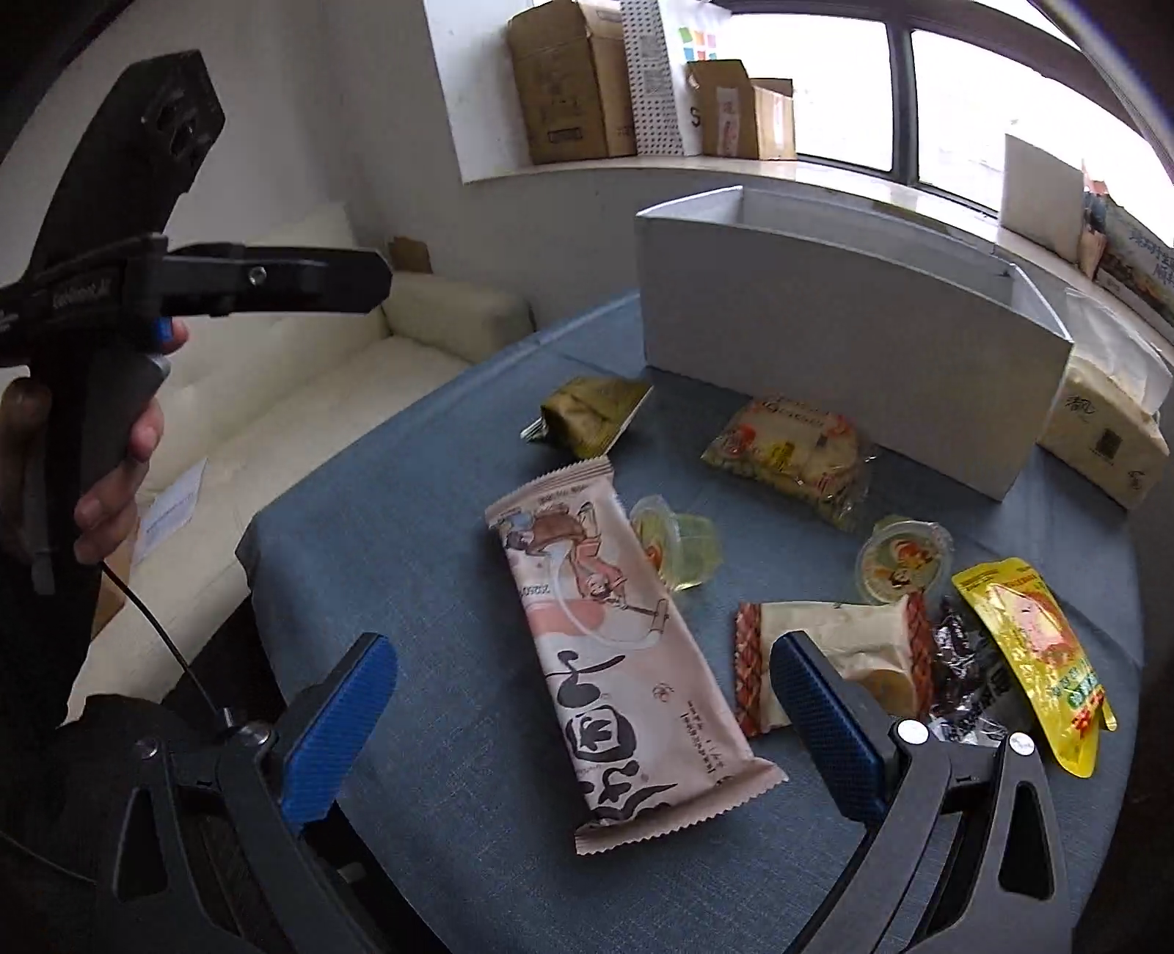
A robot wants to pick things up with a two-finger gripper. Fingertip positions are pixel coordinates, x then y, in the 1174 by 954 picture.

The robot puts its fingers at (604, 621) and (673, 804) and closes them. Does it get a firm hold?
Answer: No

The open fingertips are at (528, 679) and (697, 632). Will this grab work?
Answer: Yes

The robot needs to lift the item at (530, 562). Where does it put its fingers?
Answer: [[522, 674], [699, 625]]

